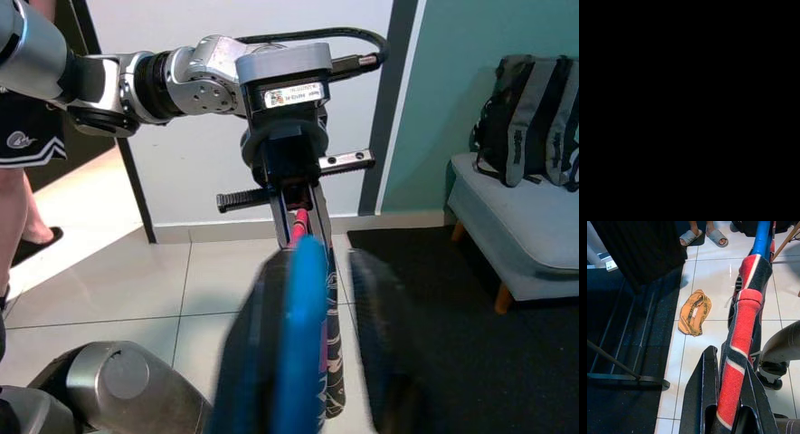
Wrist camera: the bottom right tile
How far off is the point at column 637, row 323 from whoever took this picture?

About 111.8 centimetres

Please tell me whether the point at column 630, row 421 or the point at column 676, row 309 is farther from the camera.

The point at column 676, row 309

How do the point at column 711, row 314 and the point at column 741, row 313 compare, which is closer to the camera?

The point at column 741, row 313

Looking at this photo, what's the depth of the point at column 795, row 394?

About 80.4 centimetres

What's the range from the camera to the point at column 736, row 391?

About 6.7 centimetres

